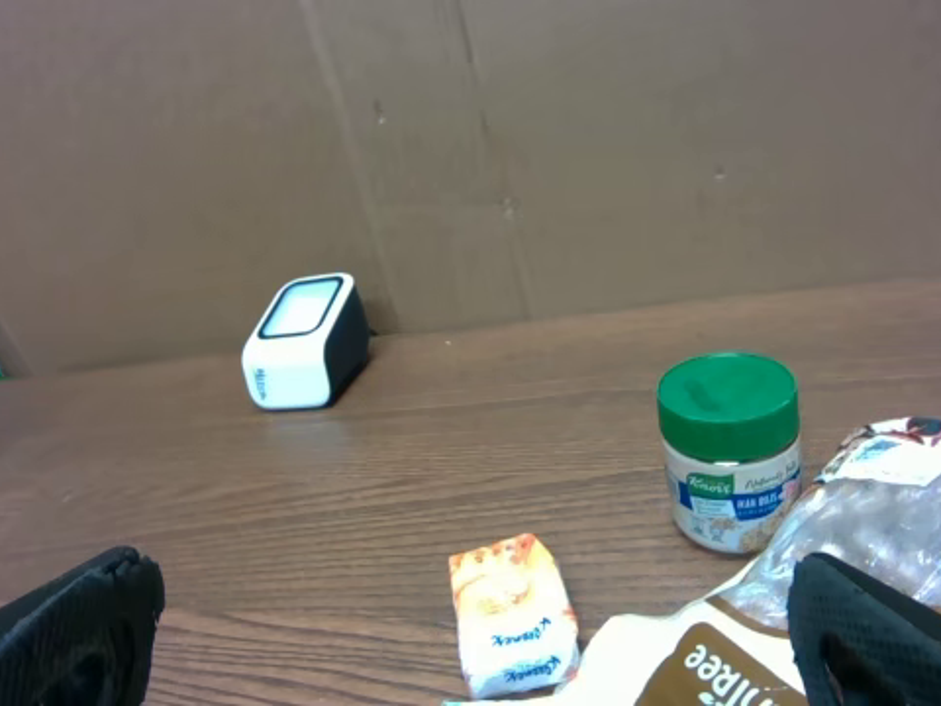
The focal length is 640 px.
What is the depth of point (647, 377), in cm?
50.3
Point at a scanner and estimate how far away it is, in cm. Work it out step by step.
Pixel: (304, 338)
Opposite edges: (244, 354), (370, 333)
Apparent size = √((370 − 244)² + (354 − 333)²) = 128 px
Physical size ≈ 12.1 cm
Distance = focal length × physical size ÷ apparent size = 640 × 12.1 ÷ 128 = 60.5 cm
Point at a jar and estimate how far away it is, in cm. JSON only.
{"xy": [726, 450], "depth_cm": 29.3}
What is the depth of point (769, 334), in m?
0.520
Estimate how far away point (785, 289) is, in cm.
58.0
